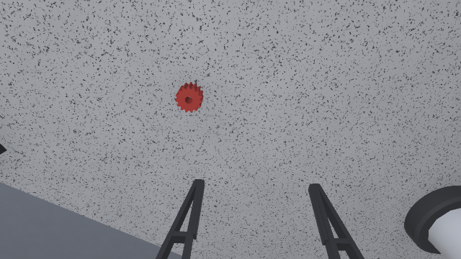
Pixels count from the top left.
The forward offset of the spot at pixel <160, 217> from the gripper's fingertips along the gripper's axis is 7.4 cm.
To grasp the gear, the jaws have to slide left.
Measured along the approach axis, the fingertips are short of the gear by 10.0 cm.
The spot at pixel <223, 45> lies at roughly 20.2 cm from the camera.
